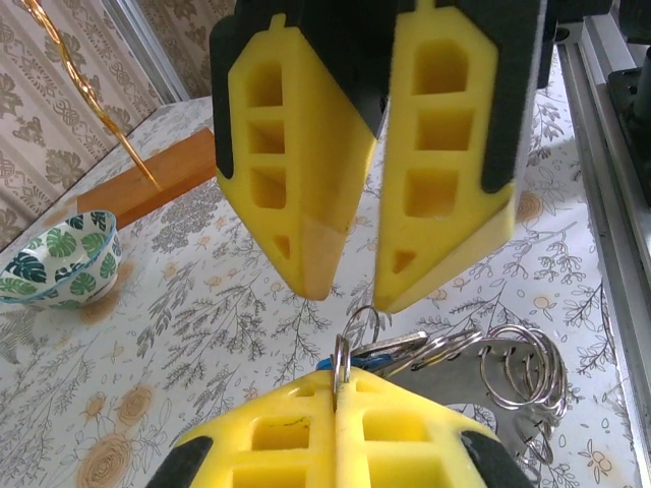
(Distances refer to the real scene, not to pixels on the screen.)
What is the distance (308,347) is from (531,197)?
0.216m

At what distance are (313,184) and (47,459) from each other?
1.064 ft

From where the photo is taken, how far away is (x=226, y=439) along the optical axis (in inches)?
2.52

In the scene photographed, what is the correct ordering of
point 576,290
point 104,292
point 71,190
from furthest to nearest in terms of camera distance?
point 71,190 > point 104,292 > point 576,290

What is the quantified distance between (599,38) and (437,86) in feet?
1.756

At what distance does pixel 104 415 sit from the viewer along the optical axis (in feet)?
0.977

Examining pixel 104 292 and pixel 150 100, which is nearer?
pixel 104 292

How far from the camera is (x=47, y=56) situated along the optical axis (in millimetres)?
621

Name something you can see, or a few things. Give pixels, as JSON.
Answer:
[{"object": "thin silvery keyring", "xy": [341, 355]}, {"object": "flat metal plate", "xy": [485, 399]}]

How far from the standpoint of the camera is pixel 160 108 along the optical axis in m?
0.793

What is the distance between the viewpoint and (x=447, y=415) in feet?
0.228

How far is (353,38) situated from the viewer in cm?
11.2

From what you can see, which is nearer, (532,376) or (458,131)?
(458,131)

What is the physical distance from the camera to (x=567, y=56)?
0.467 meters

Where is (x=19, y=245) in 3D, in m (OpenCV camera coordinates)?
(-0.432, 0.001, 0.548)

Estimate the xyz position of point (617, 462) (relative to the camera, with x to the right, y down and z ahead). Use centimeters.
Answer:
(13.8, 10.4, 18.8)

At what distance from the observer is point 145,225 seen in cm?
48.0

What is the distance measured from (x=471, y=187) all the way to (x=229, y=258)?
33.6cm
